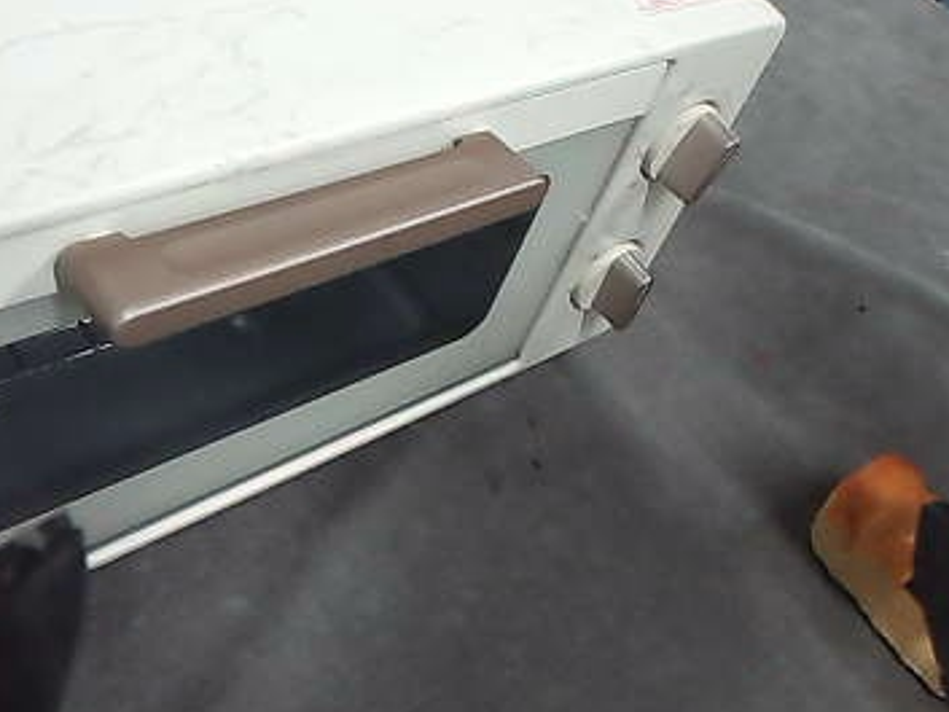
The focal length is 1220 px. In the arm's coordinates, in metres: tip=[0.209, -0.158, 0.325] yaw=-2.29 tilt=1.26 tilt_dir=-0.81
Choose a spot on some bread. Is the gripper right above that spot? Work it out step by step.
Bread: pixel (877, 554)
Going straight down, the gripper lands: below the picture
Error right in the picture ≈ 0.236 m
Error up in the picture ≈ 0.244 m
Picture right, in the arm's axes = (cos(yaw), sin(yaw)) = (cos(-2.29), sin(-2.29)) = (-0.659, -0.752)
Picture up, in the arm's axes = (-sin(yaw), cos(yaw)) = (0.752, -0.659)
Move = error right × picture right + error up × picture up = 0.236 × (-0.659, -0.752) + 0.244 × (0.752, -0.659) = (0.028, -0.338) m
New position = tip + move = (0.209, -0.158) + (0.028, -0.338) = (0.237, -0.496) m
Length of the move = √(0.028² + (-0.338)²) = 0.339 m
Lined up (within 0.02 m)? 0.339 ≥ 0.02, so no
